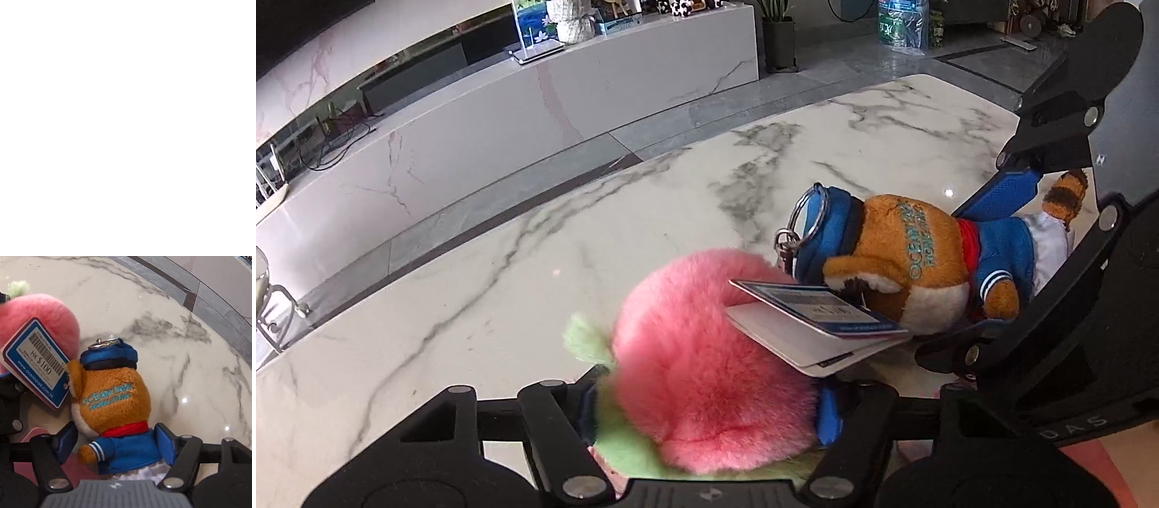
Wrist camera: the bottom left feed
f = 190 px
From where the picture was taken, the peach at (49, 312) is about one hundred thirty millimetres away.
From where the picture was taken, the brown plush animal keychain at (112, 398) is about one hundred thirty-one millimetres away.
From where the picture was taken, pixel (57, 293) is about two hundred seven millimetres away.
From where the picture was taken, pixel (40, 329) is about one hundred twenty-two millimetres away.
